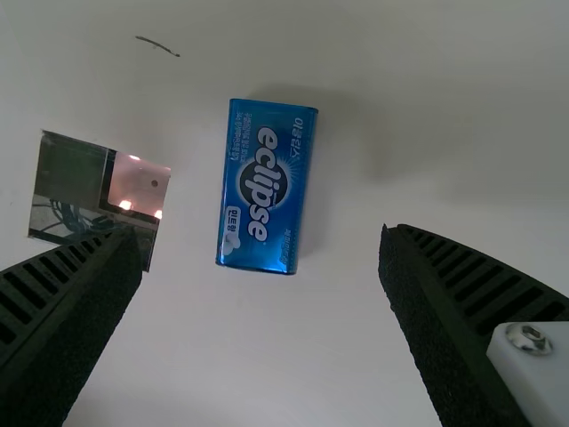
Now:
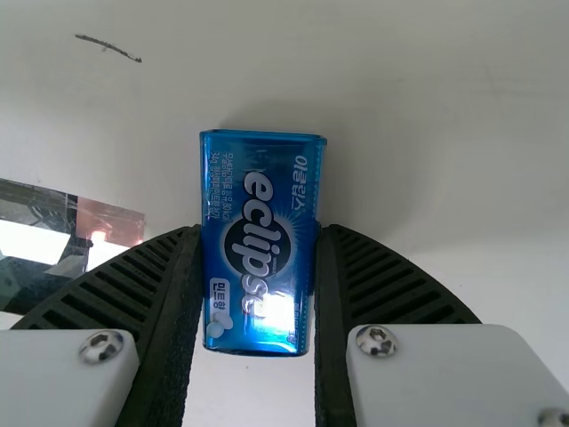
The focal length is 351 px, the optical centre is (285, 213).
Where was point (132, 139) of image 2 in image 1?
[168, 111]
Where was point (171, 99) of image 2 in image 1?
[198, 83]
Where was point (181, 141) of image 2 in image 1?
[203, 114]
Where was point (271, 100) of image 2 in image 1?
[269, 87]
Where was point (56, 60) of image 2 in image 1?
[120, 53]
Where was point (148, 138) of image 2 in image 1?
[179, 111]
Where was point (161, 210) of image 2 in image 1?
[183, 166]
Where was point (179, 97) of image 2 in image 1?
[204, 82]
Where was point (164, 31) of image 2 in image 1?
[198, 36]
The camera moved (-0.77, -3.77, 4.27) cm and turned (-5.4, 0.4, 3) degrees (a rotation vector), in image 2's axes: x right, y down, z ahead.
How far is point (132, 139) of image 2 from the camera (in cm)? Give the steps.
In image 1: (168, 111)
Lens distortion: small
Corrected for the turn = (168, 111) rotated by (5.4, -0.4, -3) degrees = (155, 80)
Shift in y = 80 − 139 = -59 px
Pixels from centre = 80 − 213 = -133 px
Depth = (focal length × move down − pixels from centre × move ahead) ÷ shift = (351 × (-3.77) − (-133) × 4.27) ÷ (-59) = (-1323.27 − (-567.91)) ÷ (-59) = -755.36 ÷ (-59) = 12.8 cm
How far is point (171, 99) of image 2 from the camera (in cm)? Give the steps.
In image 1: (198, 83)
Lens distortion: small
Corrected for the turn = (198, 83) rotated by (5.4, -0.4, -3) degrees = (184, 49)
Shift in y = 49 − 99 = -50 px
Pixels from centre = 49 − 213 = -164 px
Depth = (focal length × move down − pixels from centre × move ahead) ÷ shift = (351 × (-3.77) − (-164) × 4.27) ÷ (-50) = (-1323.27 − (-700.28)) ÷ (-50) = -622.99 ÷ (-50) = 12.5 cm
